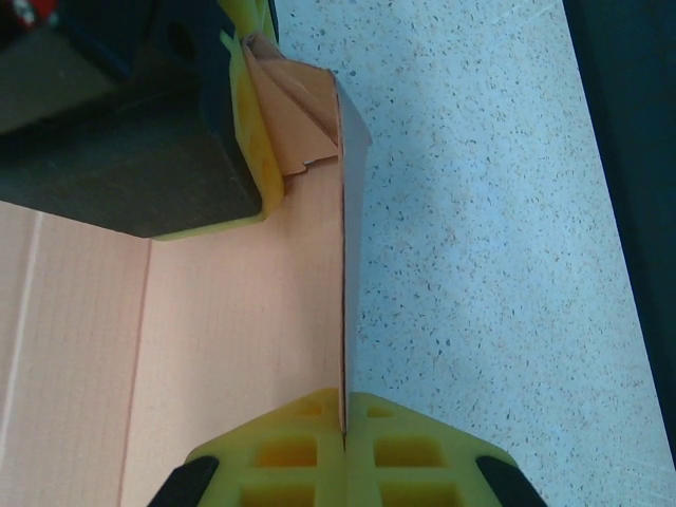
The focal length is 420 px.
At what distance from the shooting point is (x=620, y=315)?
38.1cm

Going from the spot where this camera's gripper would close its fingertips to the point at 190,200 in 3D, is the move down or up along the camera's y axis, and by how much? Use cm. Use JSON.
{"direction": "up", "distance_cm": 4.7}

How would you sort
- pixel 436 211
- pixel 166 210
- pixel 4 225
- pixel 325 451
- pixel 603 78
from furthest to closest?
pixel 603 78 > pixel 436 211 > pixel 4 225 > pixel 166 210 > pixel 325 451

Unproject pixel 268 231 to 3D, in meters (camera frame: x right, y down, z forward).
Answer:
(-0.028, -0.010, 0.161)

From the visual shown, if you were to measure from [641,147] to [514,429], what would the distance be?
28.8 cm

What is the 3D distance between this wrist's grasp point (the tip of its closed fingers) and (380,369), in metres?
0.139

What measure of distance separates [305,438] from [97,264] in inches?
5.00

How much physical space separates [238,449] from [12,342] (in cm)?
12.4

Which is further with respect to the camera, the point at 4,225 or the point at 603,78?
the point at 603,78

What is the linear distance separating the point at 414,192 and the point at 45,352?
199 mm

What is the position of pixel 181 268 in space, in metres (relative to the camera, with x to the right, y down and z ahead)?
(-0.064, 0.004, 0.166)

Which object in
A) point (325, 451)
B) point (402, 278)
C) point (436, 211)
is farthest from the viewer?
point (436, 211)

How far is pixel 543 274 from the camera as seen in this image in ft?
1.049

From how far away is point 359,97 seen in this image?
23.6 cm

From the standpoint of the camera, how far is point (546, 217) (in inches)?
12.93

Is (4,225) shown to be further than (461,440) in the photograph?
Yes

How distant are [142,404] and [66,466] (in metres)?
0.032

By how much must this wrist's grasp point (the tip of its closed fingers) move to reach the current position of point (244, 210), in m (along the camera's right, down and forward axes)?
(-0.024, -0.046, 0.004)

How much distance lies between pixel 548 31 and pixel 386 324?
309 mm

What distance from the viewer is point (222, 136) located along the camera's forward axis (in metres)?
0.073

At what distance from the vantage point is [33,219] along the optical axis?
0.148 m

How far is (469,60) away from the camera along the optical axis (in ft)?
0.962

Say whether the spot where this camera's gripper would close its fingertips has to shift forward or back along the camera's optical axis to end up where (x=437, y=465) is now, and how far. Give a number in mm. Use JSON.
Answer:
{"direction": "back", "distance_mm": 27}

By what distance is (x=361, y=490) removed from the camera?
0.056 metres

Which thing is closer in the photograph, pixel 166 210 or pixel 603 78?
pixel 166 210

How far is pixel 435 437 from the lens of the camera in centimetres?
7.0

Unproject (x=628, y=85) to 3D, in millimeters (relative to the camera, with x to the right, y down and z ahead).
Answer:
(264, -158, 373)
